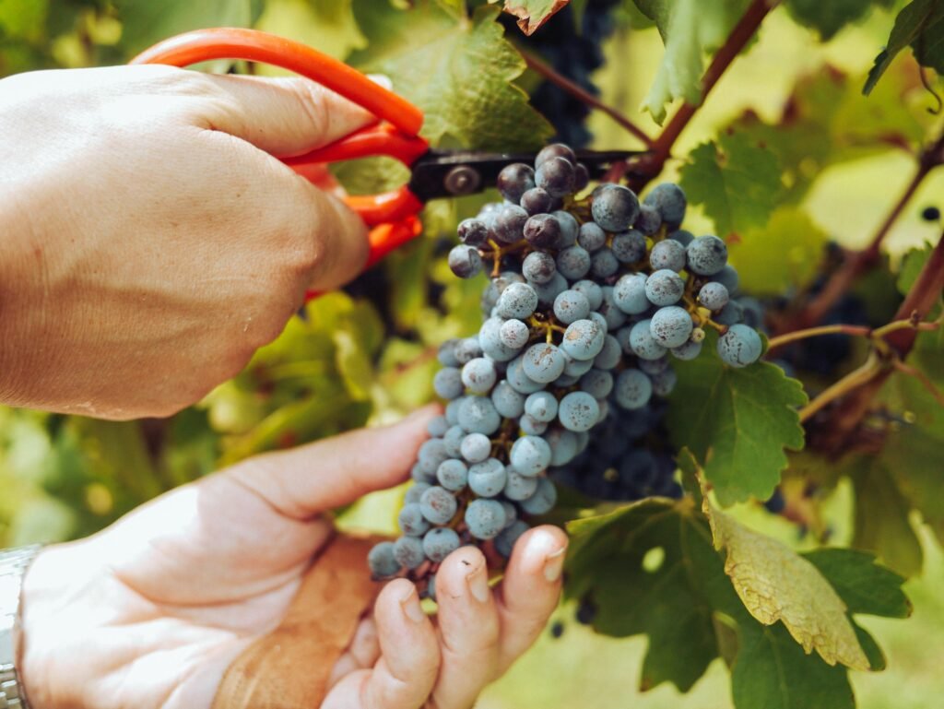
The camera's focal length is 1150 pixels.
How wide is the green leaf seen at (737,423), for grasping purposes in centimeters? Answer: 5.6 cm
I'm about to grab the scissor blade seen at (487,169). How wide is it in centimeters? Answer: 1.1 cm
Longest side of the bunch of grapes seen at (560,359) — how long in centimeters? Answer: 14.7 cm
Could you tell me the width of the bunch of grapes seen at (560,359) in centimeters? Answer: 9.0 cm
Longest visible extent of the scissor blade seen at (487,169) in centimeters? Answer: 7.8 cm
